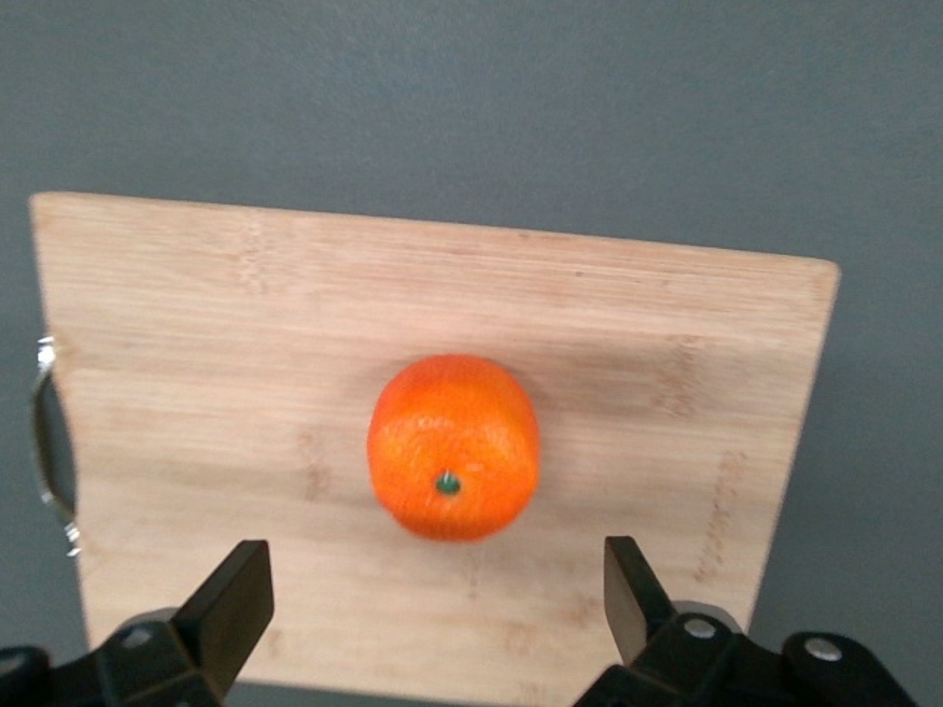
Prompt: Edge to edge, how wide is the orange seen at x=453, y=438? (in cm) Tell me briefly.
Response: I'd put it at 6.2 cm.

Prompt: How much is the distance from the cutting board seen at x=233, y=338 to the orange seen at x=453, y=438? (in cm) Tell me briefly.
Response: About 11.4 cm, straight-line.

Prompt: Range to the cutting board seen at x=233, y=338? (in cm) Tell me briefly.
Response: Approximately 24.4 cm.

